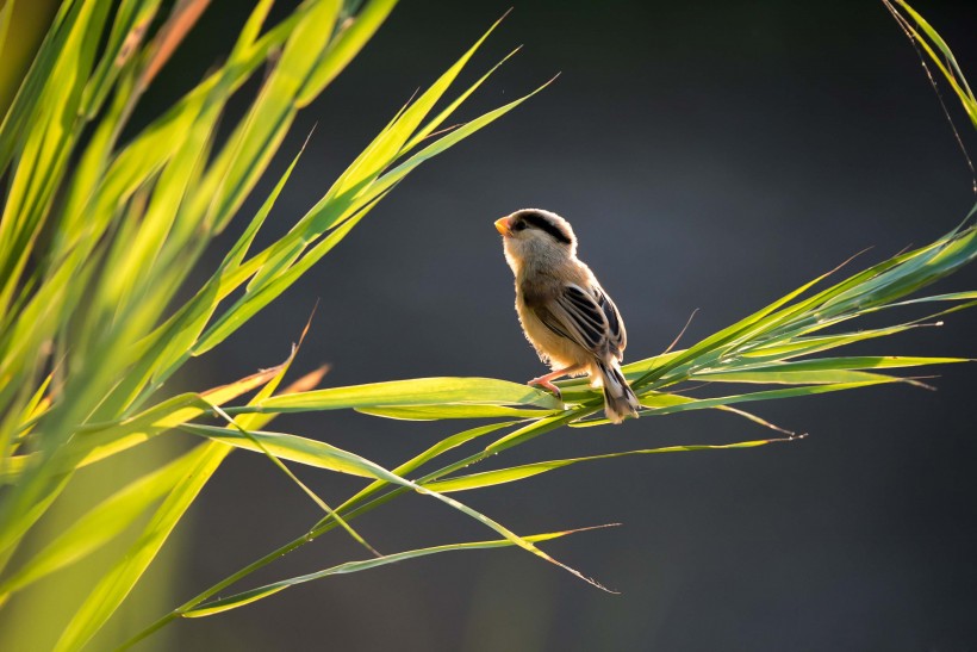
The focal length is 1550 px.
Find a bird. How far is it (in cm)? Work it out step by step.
Position in the image: (566, 309)
Endpoints: (516, 211), (621, 421)
Size in pixels = √((621 - 516)² + (421 - 211)²) = 235 px
Physical size ≈ 10.5 cm
Distance from the camera = focal length · physical size / size in pixels = 1550 · 10.5 / 235 = 69.3 cm
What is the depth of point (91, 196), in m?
0.374
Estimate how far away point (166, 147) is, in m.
0.376
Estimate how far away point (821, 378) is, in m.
0.469
